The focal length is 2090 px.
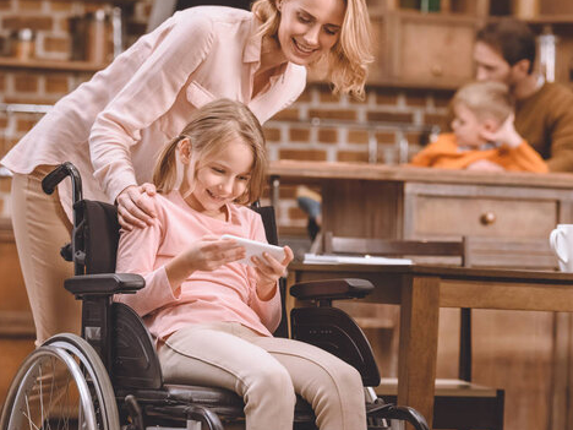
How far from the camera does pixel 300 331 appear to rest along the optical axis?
13.1ft

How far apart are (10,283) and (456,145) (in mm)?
1703

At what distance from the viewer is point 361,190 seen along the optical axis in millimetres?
7007

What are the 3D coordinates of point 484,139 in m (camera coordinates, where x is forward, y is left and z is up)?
(7.35, -0.70, 0.27)

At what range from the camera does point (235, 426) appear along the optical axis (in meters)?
7.72

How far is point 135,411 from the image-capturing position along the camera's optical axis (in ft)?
10.9

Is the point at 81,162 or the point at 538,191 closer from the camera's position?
the point at 81,162

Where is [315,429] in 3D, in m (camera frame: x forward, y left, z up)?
(3.47, -0.05, -0.36)

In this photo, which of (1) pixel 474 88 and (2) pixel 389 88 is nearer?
(1) pixel 474 88

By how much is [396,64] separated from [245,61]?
455 centimetres

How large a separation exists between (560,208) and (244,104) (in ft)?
10.1

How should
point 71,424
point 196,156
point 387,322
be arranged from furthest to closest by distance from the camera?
point 71,424, point 387,322, point 196,156

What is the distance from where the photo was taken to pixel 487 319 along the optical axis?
654cm

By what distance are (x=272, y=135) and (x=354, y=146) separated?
381 millimetres

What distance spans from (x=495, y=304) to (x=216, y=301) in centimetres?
63

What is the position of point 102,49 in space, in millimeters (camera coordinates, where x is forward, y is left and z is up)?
(8663, 765, 687)

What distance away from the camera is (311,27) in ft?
13.2

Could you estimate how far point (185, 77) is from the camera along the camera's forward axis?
13.4ft

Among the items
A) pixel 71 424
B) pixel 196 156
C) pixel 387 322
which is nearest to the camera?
pixel 196 156

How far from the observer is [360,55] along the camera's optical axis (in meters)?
4.09

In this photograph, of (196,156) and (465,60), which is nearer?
(196,156)

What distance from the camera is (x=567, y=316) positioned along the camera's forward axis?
21.5ft

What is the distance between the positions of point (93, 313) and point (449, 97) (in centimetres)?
579
